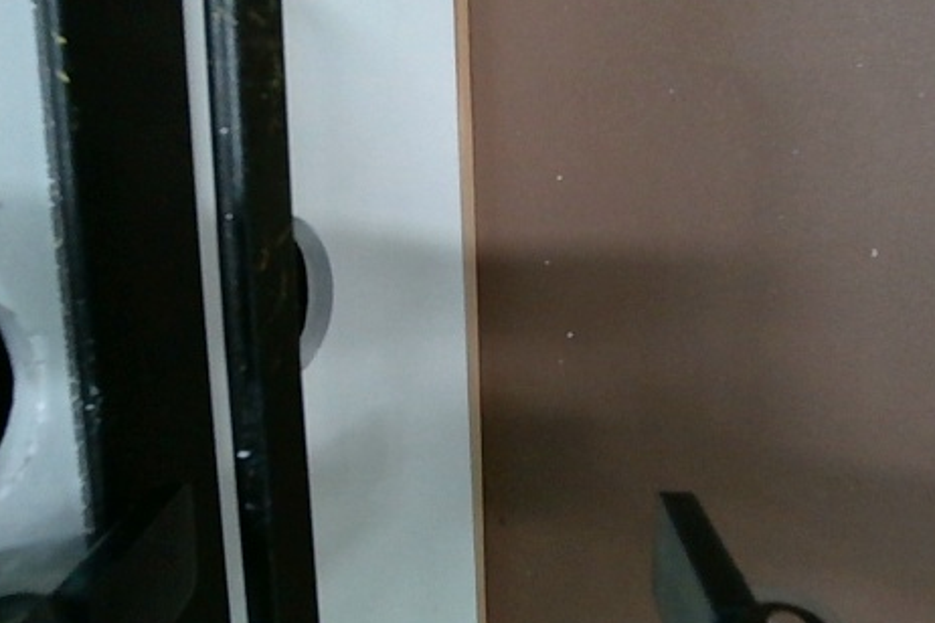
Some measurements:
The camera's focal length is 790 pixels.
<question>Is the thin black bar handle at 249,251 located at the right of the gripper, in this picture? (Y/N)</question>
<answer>N</answer>
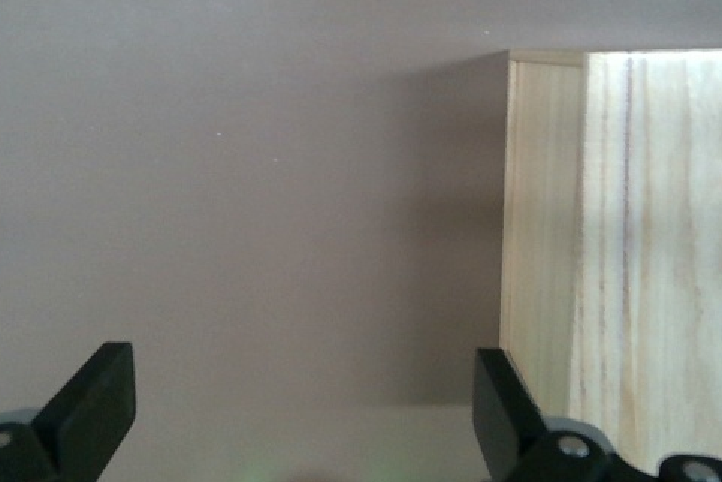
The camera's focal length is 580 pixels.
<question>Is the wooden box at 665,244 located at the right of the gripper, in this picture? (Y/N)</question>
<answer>Y</answer>
